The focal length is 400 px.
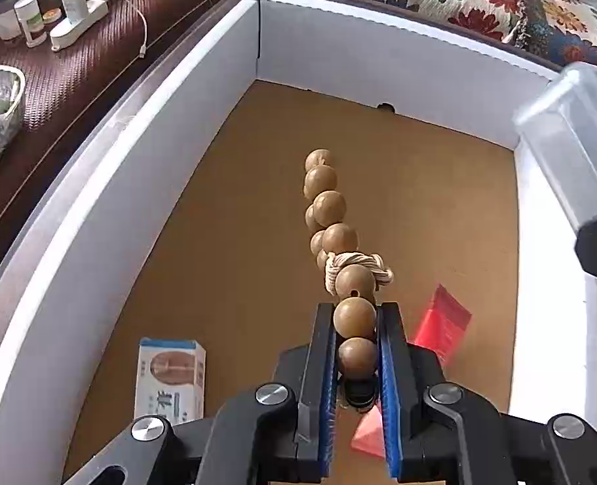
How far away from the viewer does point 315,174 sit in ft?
0.468

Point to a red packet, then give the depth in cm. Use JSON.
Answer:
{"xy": [444, 322], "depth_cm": 25.1}

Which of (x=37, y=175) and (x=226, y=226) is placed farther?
(x=37, y=175)

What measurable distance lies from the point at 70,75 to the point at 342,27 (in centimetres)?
45.2

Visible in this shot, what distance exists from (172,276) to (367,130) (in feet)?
0.739

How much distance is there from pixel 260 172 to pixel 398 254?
13.7cm

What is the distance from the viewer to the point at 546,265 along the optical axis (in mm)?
251

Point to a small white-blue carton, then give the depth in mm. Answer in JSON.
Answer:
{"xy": [169, 378], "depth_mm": 235}

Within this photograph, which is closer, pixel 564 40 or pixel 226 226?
pixel 226 226

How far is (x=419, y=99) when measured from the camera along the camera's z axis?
36.6 cm

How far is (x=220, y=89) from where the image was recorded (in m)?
0.335

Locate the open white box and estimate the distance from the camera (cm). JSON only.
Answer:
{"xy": [113, 178], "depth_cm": 22.6}

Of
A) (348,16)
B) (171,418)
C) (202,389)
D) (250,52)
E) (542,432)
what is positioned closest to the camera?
(542,432)

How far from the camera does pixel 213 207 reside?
326 mm

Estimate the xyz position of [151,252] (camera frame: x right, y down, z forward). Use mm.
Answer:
(-116, 9, 304)

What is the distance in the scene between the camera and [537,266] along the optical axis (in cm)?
26.9

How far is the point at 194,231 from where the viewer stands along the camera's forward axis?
0.315m

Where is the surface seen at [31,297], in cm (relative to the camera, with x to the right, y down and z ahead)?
(-14.5, 3.2, 18.3)

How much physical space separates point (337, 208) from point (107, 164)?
164mm

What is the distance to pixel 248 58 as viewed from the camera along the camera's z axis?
1.198ft

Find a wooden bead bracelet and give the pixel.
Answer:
[331, 211]
